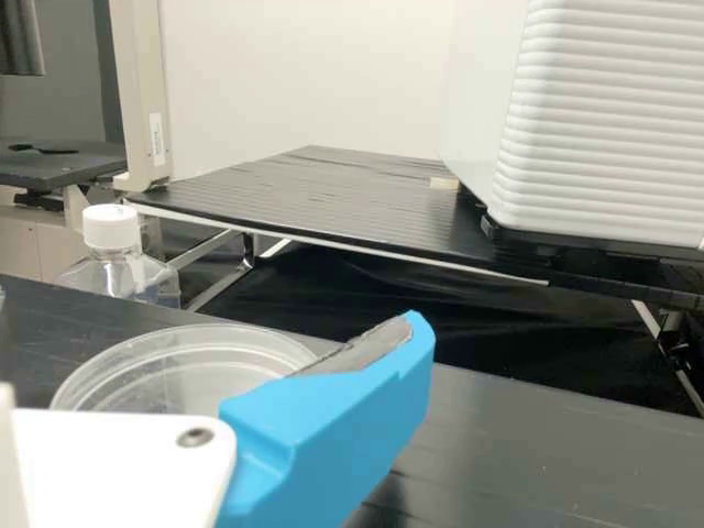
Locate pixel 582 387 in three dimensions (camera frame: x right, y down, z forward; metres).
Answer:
(0.249, 0.134, 0.538)

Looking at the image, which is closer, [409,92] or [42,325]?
[42,325]

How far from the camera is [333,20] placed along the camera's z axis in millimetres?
1075

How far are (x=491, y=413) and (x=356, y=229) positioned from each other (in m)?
0.260

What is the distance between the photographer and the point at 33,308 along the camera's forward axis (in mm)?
266

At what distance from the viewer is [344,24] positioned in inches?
42.18

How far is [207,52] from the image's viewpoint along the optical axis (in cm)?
117.6

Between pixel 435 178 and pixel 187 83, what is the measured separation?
2.582ft

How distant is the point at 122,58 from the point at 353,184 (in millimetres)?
302

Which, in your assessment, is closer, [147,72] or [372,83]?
[147,72]

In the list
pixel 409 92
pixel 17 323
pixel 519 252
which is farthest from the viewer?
pixel 409 92

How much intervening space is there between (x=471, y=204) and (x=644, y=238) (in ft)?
0.951

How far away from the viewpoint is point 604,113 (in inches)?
11.69

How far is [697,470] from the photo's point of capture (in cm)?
19.0

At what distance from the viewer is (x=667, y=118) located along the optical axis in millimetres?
293

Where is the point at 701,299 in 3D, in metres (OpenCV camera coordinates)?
(0.254, 0.027, 0.361)

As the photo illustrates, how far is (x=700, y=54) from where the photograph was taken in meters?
0.278

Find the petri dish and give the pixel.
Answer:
(166, 380)
